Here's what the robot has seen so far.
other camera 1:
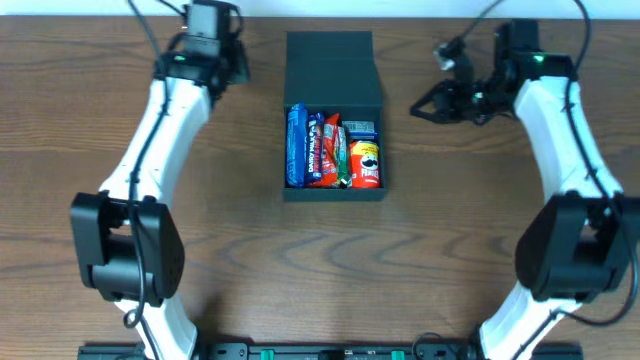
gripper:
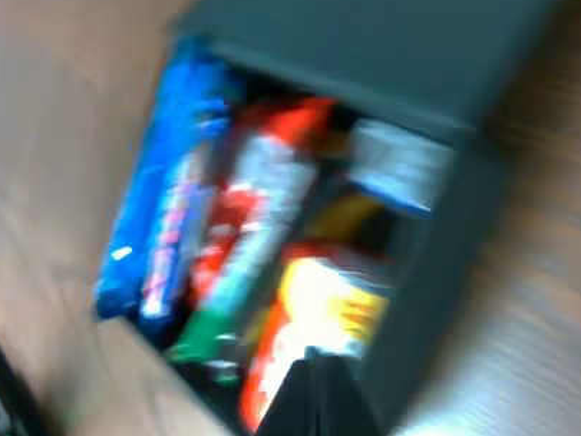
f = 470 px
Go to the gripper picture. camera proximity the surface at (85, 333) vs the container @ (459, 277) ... the container @ (459, 277)
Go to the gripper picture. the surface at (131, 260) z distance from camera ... 29.2 centimetres
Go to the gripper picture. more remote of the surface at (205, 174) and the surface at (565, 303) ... the surface at (205, 174)
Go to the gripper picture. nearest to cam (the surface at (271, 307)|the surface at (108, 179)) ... the surface at (271, 307)
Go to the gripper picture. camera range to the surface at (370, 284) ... 21.6 centimetres
